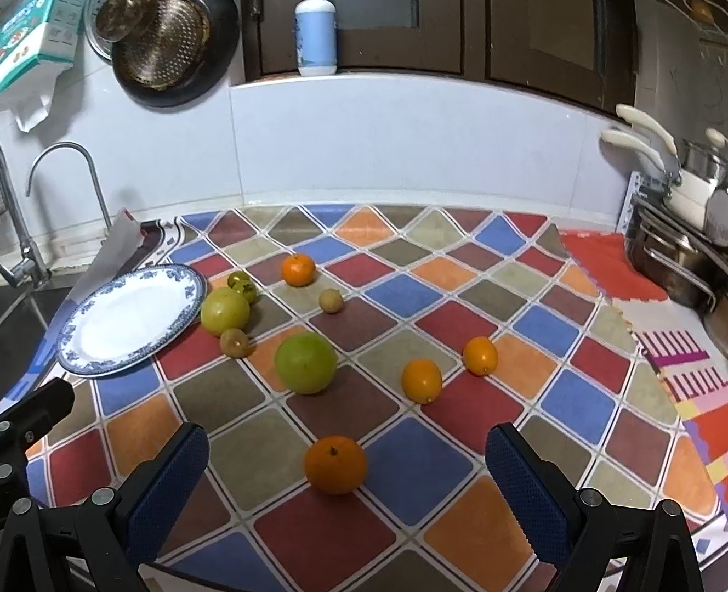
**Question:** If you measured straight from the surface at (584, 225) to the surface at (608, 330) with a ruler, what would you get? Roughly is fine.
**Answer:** About 30 centimetres.

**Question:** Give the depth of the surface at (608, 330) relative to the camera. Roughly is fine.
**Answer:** It's 34 centimetres away.

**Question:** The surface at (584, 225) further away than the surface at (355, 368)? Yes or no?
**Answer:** yes

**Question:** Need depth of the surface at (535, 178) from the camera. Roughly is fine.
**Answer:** 51 centimetres from the camera.

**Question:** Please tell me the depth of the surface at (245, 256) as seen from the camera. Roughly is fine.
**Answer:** Roughly 47 centimetres from the viewpoint.

